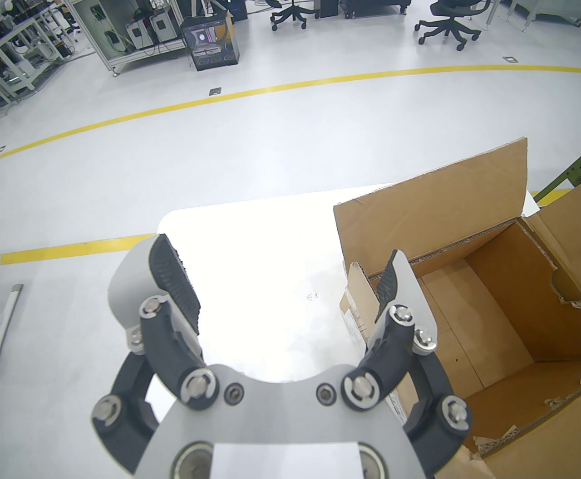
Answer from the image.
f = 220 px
Quick one: depth of the point at <118, 220>?

1.41 m

Looking at this photo, what's the depth of the point at <445, 30>?

2.11 m

Please tell me the depth of the point at <482, 329> as seen from the camera.

0.39 m

What's the depth to the point at <271, 186>?

1.41 m

The point at <68, 39> vs the point at <508, 344>: is the first one nearer the camera? (yes/no)

no

distance from the point at <482, 329> to the point at <445, 30>?

3.34 m

So how far away from us is the point at <236, 314> in this picture?

0.47 m

